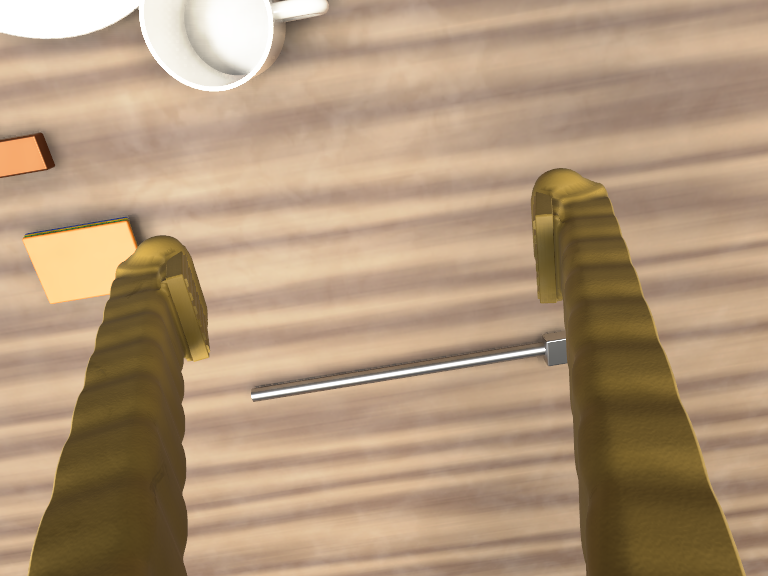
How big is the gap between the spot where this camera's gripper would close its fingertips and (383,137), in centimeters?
29.8

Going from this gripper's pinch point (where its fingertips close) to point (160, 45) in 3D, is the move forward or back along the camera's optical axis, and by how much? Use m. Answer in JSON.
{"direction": "forward", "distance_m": 0.166}

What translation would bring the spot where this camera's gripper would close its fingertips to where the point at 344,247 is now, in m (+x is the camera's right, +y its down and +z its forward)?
(-0.029, -0.023, 0.313)

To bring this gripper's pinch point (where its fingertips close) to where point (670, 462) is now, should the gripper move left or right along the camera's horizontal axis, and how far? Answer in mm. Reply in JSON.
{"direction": "right", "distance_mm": 50}

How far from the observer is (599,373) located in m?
0.109

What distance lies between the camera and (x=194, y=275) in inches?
8.83

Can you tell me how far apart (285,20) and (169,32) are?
0.086m

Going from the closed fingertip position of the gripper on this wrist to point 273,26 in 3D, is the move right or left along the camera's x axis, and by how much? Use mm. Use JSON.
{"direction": "left", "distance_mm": 65}

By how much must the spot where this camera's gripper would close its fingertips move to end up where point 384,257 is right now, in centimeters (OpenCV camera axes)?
(0.8, -1.4, 31.8)

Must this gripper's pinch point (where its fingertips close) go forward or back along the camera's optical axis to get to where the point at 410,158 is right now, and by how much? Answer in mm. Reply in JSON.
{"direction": "forward", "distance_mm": 282}

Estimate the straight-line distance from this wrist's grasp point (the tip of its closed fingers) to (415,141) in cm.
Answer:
30.1

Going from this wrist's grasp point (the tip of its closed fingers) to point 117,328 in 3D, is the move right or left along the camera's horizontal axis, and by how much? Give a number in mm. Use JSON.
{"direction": "left", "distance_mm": 67}

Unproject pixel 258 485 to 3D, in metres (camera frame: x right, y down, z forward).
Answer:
(-0.141, 0.221, 0.654)

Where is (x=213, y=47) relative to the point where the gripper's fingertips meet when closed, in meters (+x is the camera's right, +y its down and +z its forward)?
(-0.129, -0.178, 0.234)

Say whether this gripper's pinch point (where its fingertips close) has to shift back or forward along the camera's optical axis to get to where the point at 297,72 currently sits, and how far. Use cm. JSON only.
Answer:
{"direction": "forward", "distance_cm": 25.0}

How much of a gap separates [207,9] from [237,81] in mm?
107

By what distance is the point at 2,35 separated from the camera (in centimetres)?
46.3

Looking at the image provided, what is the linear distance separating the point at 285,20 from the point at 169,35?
8.6cm

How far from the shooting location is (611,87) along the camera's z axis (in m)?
0.499

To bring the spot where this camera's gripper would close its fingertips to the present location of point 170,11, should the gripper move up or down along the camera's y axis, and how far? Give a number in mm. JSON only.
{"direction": "up", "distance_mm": 187}
